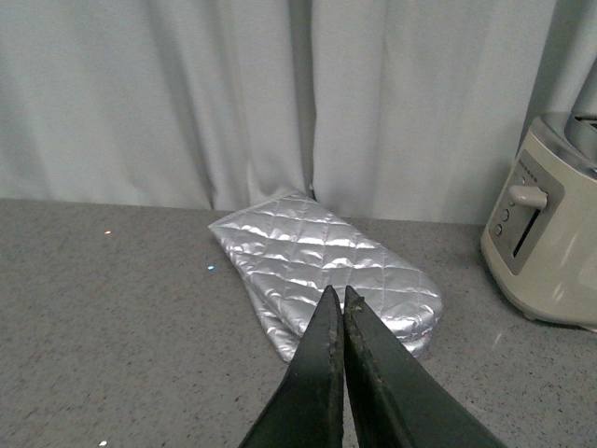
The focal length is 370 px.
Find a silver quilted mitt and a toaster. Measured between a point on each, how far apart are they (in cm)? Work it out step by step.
Silver quilted mitt: pixel (289, 246), depth ≈ 44.0 cm
Toaster: pixel (539, 232), depth ≈ 35.5 cm
Gap in the image plane ≈ 24.3 cm
Depth gap = 44.0 - 35.5 = 8.5 cm
Straight-line distance = √(gap in the image plane² + depth gap²) = √(24.3² + 8.5²) = 25.7 cm
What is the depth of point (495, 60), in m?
0.401
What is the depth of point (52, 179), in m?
0.546
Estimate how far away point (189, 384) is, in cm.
33.0
